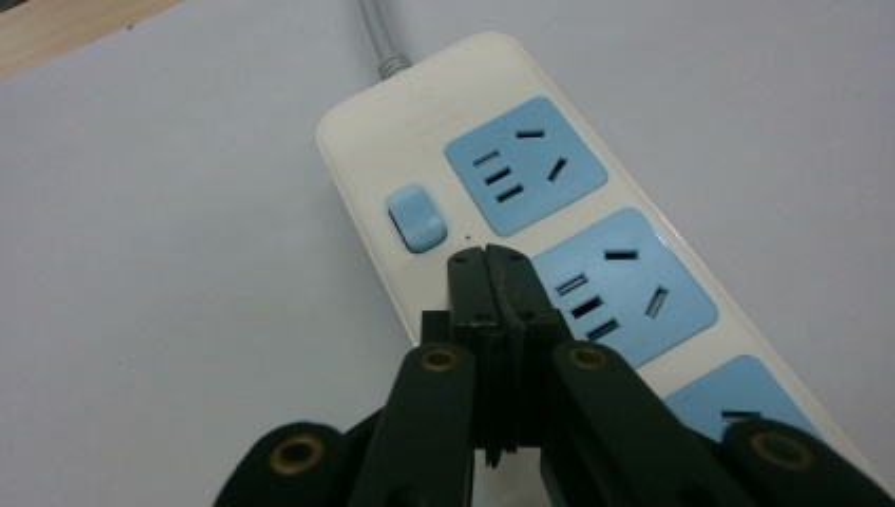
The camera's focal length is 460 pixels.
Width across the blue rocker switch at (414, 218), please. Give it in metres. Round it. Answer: About 0.01 m.
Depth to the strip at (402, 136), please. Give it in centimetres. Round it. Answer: About 14 cm.
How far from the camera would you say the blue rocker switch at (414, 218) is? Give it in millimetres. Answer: About 122 mm.
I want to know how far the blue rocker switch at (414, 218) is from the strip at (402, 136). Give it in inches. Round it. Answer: About 1 in.
